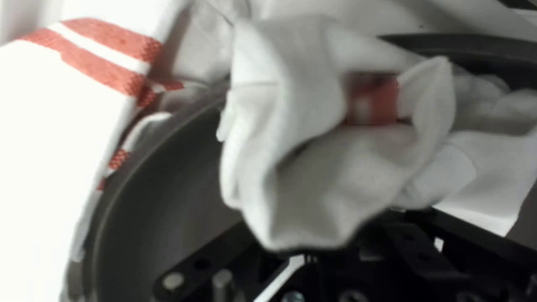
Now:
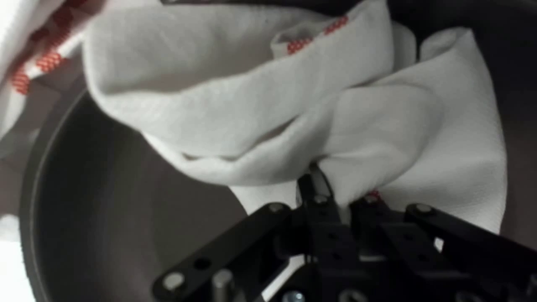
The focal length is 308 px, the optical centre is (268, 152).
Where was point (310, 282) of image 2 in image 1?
on the gripper
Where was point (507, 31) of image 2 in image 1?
out of view
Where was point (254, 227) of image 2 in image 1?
on the gripper
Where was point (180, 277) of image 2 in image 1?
on the gripper
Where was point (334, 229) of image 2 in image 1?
on the gripper
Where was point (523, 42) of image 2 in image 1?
out of view
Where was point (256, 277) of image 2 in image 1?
on the gripper
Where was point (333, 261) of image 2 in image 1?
on the gripper
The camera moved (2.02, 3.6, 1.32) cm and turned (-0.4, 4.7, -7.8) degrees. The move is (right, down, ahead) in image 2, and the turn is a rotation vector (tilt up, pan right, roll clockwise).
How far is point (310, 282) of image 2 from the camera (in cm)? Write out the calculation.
In image 1: it moves with the camera, so can't triangulate
Depth ≈ 8.7 cm
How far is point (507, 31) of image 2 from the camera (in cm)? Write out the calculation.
In image 1: out of view, so can't triangulate
Depth ≈ 14.9 cm
